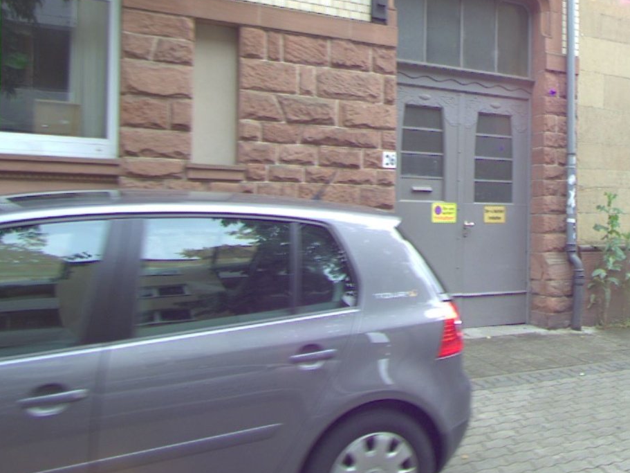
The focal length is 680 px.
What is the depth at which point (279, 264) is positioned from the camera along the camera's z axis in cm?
353

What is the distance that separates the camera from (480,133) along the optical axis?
29.2 ft

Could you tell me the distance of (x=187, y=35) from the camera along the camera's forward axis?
6143 millimetres

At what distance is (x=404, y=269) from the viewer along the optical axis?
3104mm

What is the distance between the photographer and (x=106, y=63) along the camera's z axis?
6.06m

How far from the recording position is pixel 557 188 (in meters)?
7.45

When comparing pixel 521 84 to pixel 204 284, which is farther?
pixel 521 84

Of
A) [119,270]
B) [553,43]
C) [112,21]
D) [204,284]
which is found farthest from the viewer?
[553,43]

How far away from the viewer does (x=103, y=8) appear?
5.99 meters

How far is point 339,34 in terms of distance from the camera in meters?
6.43

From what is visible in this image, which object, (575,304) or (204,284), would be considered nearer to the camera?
(204,284)

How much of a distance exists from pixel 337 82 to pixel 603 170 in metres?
3.52

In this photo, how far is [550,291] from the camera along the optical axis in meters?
7.34

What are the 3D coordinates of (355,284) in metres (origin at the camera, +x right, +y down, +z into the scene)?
(0.18, 0.20, 3.02)

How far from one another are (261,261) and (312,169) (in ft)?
8.00

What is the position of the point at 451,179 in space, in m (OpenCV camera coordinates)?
(1.49, -0.60, 7.29)

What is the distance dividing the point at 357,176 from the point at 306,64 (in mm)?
1115

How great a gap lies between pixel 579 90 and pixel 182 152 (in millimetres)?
4525

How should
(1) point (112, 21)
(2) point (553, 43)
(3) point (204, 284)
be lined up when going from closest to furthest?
1. (3) point (204, 284)
2. (1) point (112, 21)
3. (2) point (553, 43)

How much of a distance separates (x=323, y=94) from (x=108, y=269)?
4.14 m

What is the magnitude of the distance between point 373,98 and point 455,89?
45.1 inches

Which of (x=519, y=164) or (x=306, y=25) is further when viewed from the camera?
(x=519, y=164)

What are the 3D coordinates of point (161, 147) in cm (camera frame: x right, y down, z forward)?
(-124, -71, 597)
